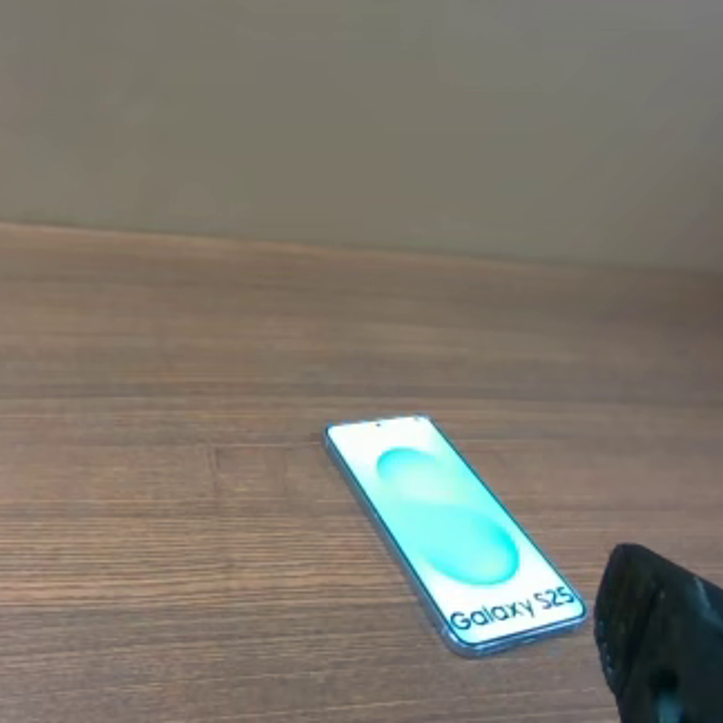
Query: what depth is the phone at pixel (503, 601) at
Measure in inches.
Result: 12.5 inches
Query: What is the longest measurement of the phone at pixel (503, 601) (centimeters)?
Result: 14.2 centimeters
